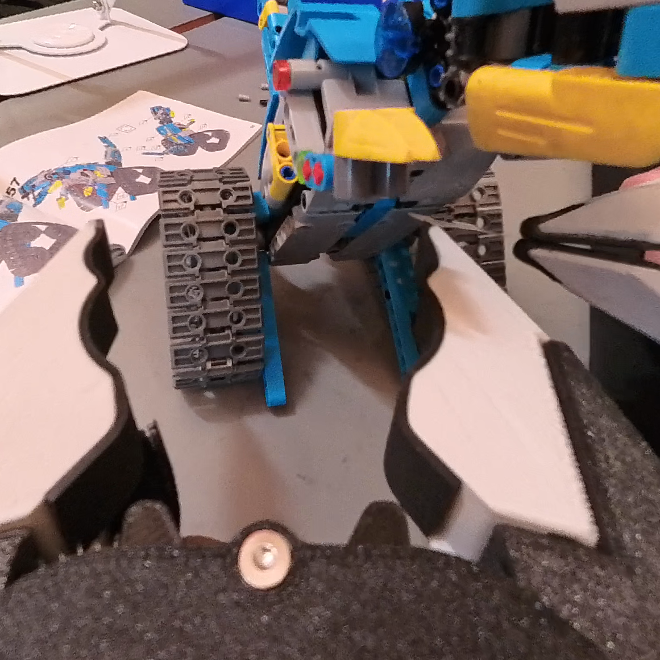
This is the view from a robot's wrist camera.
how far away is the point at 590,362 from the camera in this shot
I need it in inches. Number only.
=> 10.2
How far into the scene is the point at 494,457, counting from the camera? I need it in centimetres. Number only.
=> 7.4
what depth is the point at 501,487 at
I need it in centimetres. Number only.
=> 7.1
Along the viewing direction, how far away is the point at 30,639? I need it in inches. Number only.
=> 1.8
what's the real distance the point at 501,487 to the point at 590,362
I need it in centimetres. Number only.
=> 21.8
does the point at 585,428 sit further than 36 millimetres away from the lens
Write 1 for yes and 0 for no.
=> 1
